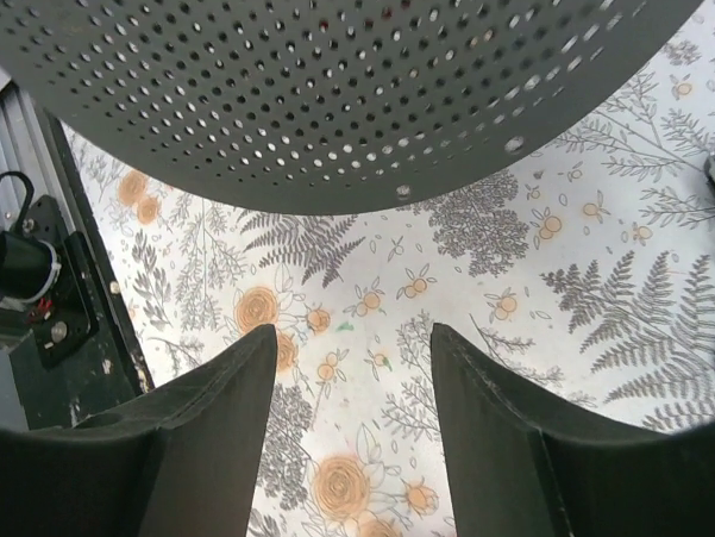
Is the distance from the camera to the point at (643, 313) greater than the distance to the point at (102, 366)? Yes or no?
no
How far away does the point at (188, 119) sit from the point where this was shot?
about 0.119 meters
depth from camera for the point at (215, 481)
about 0.086 meters
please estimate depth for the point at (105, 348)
about 0.434 meters
